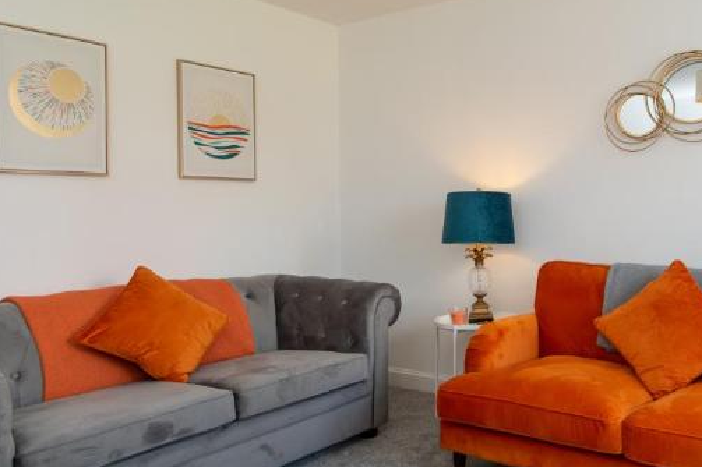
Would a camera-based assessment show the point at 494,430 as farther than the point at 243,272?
No

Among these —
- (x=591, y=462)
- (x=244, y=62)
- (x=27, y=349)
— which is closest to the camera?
(x=591, y=462)

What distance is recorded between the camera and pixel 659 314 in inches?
103

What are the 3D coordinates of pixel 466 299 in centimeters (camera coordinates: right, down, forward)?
(74, 41, 410)

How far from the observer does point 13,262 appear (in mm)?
3335

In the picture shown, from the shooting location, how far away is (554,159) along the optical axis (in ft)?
11.9

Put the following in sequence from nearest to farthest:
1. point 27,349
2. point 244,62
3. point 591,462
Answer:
1. point 591,462
2. point 27,349
3. point 244,62

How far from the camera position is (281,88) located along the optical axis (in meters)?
4.43

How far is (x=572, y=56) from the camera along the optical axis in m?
3.52

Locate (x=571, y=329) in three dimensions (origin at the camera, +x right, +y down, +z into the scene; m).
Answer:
(1.07, 0.47, 3.09)

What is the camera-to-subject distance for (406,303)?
442 cm

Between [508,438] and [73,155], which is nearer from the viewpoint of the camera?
[508,438]

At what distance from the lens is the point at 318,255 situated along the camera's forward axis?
468 centimetres

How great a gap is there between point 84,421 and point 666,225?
265cm

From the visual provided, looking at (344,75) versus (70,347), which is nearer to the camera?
(70,347)

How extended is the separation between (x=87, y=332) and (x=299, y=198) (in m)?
1.75

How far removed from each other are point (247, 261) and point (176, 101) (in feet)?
3.35

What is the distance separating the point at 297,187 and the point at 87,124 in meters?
1.38

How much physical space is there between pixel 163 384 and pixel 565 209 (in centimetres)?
217

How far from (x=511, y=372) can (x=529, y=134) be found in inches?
61.6

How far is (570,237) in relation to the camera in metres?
3.57

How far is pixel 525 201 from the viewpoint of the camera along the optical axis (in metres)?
3.78

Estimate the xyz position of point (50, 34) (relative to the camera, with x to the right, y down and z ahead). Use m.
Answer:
(-1.34, -0.93, 3.40)
